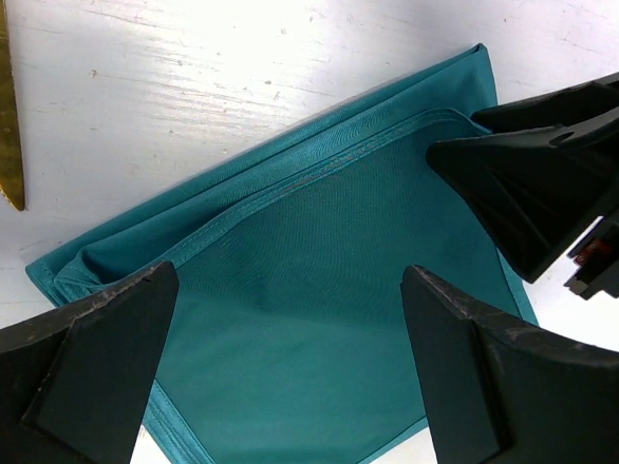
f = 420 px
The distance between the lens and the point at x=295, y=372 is 24.7 centimetres.
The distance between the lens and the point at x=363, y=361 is 26.7 centimetres.
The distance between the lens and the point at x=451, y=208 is 25.3 centimetres.
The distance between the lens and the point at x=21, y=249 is 16.9 centimetres.
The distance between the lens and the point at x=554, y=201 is 16.2 centimetres.
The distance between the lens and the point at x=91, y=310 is 9.7 centimetres.
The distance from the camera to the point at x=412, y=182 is 23.6 centimetres.
